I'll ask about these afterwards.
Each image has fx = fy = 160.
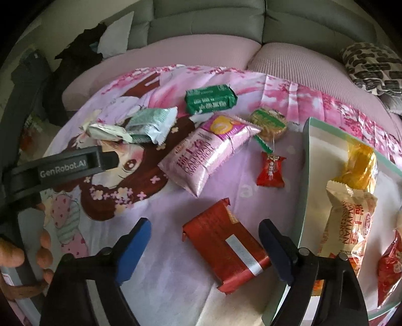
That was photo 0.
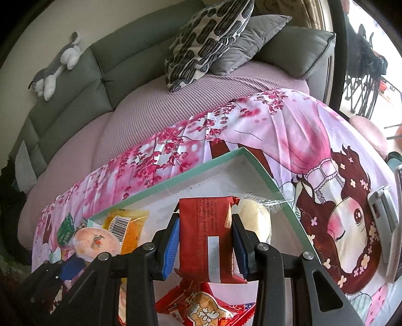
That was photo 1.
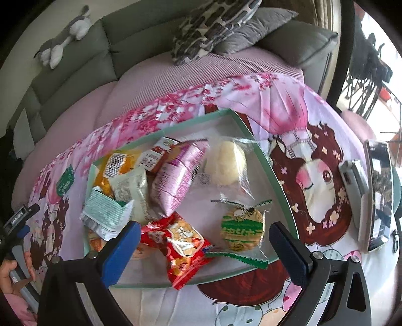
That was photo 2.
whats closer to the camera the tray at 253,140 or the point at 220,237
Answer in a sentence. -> In the comparison between the tray at 253,140 and the point at 220,237, the closer to the camera is the point at 220,237.
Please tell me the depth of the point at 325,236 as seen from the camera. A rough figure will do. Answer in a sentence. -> The camera is separated from the point at 325,236 by 144mm.
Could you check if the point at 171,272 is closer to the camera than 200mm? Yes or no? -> Yes.
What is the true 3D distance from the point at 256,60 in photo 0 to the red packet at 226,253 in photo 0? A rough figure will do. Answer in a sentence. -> The vector from the point at 256,60 in photo 0 to the red packet at 226,253 in photo 0 has a length of 524mm.
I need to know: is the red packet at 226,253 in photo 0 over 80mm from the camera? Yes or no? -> Yes.
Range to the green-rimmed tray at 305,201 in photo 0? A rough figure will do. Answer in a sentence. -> The range from the camera to the green-rimmed tray at 305,201 in photo 0 is 112mm.
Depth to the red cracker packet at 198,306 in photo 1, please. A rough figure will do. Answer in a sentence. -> From the lens, the red cracker packet at 198,306 in photo 1 is about 97mm away.
